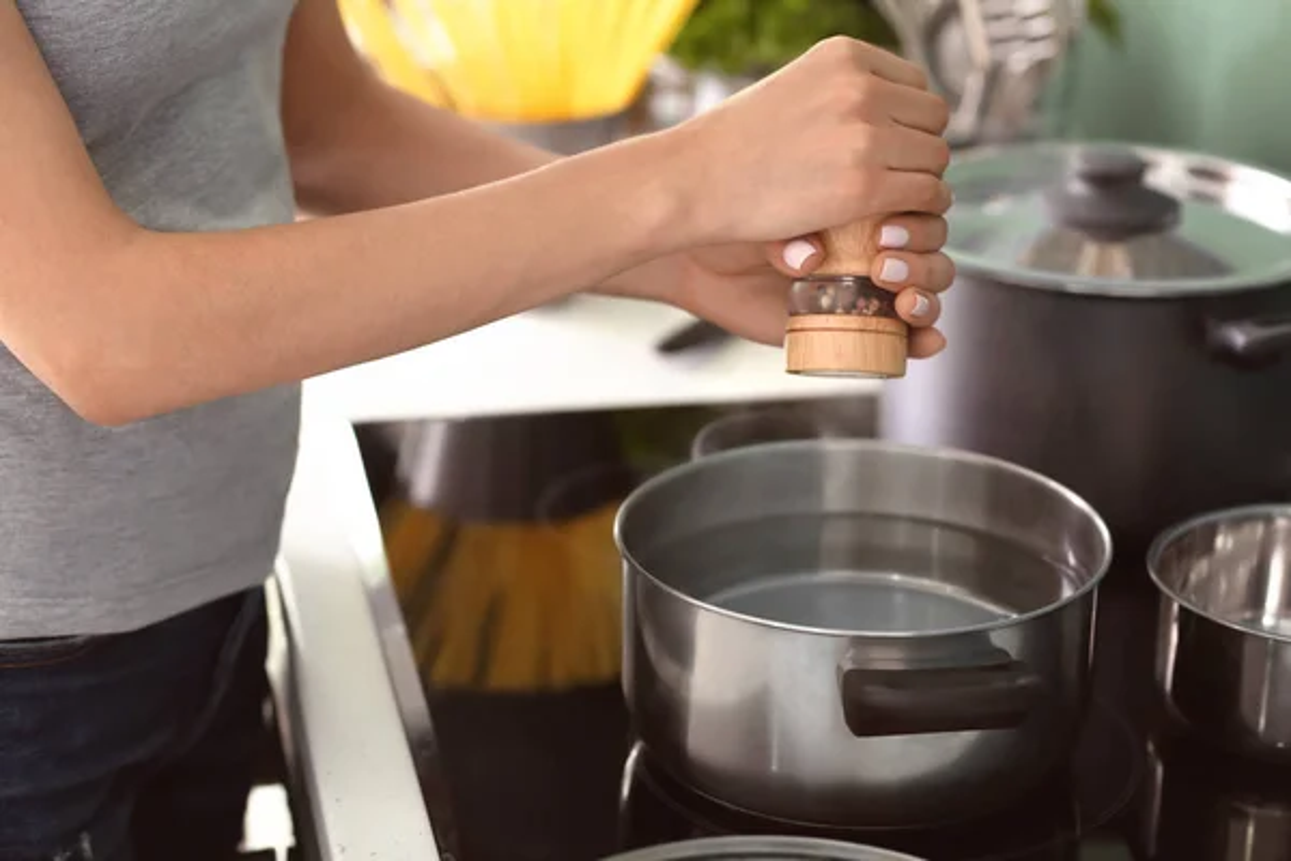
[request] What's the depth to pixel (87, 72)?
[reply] 1.14 m.
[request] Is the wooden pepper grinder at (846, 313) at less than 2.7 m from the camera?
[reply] Yes.
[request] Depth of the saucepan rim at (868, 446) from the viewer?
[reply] 1.34 m.
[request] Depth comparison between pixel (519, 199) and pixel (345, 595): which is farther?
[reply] Pixel (345, 595).
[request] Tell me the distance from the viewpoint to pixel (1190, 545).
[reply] 1.31 m.
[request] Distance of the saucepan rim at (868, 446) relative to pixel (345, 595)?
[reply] 0.26 m.
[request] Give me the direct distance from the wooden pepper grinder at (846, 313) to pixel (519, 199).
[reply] 0.15 m.
